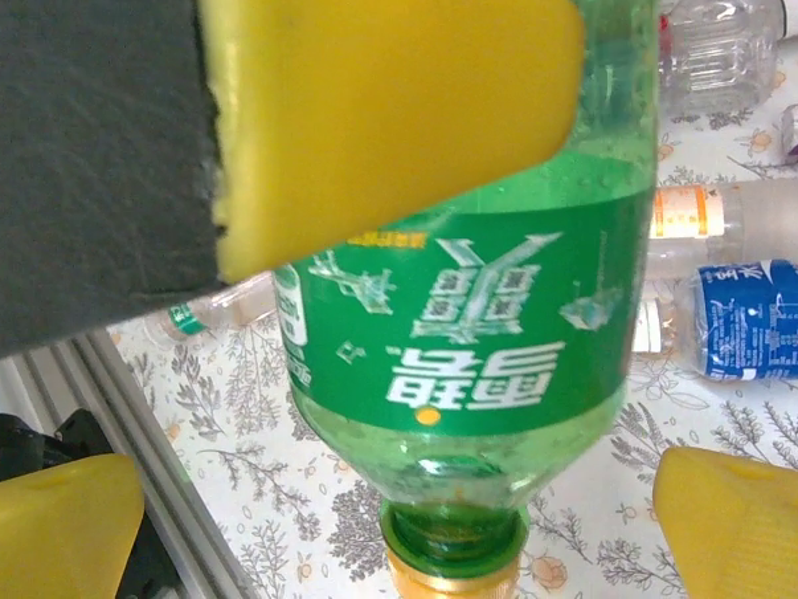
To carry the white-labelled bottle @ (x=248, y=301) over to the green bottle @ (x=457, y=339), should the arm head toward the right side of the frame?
Yes

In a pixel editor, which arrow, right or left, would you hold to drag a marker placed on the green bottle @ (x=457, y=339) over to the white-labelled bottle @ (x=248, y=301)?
Left

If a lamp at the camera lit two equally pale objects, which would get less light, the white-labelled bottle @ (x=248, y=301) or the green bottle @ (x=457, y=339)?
The white-labelled bottle

